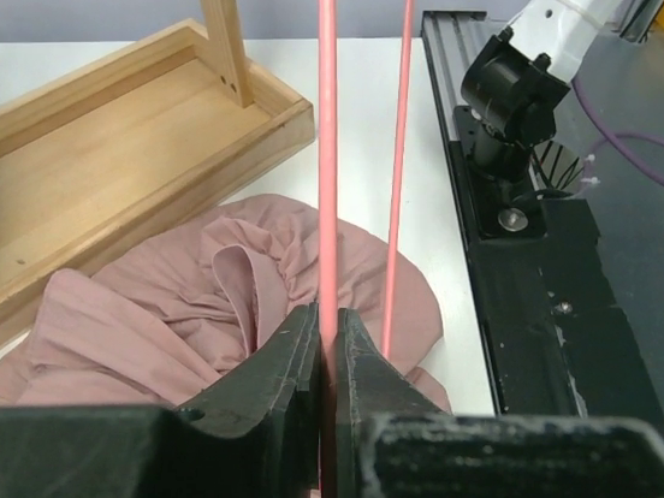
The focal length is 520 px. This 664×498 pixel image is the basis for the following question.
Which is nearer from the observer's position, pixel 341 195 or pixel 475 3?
pixel 341 195

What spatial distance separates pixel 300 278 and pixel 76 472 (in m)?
0.364

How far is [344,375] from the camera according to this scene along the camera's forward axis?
92 mm

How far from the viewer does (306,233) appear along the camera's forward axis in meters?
0.453

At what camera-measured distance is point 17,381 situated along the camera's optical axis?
44.6 centimetres

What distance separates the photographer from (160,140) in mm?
611

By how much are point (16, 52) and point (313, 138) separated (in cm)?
44.6

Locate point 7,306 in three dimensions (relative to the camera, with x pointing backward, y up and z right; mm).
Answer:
(-442, -48, -273)

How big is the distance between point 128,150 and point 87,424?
0.621m

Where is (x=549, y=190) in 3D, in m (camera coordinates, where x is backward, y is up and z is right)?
(-0.561, 0.064, 0.237)

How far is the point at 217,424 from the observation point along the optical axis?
0.217 feet

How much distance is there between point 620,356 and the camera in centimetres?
45.2

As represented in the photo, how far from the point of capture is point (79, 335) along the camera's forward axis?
0.394 m

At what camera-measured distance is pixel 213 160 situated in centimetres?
52.7

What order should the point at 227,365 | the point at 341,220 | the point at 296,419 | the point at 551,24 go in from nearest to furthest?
the point at 296,419 → the point at 227,365 → the point at 551,24 → the point at 341,220

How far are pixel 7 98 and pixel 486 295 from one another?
24.73 inches

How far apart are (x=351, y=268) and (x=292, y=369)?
383 millimetres

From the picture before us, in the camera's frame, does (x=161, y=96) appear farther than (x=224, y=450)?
Yes

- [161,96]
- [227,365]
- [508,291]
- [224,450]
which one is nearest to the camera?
[224,450]

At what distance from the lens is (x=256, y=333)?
38.2cm

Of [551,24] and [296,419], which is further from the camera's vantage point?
[551,24]

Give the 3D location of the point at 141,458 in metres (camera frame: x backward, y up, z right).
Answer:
(-0.032, -0.013, -0.012)

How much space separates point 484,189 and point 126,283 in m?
0.372
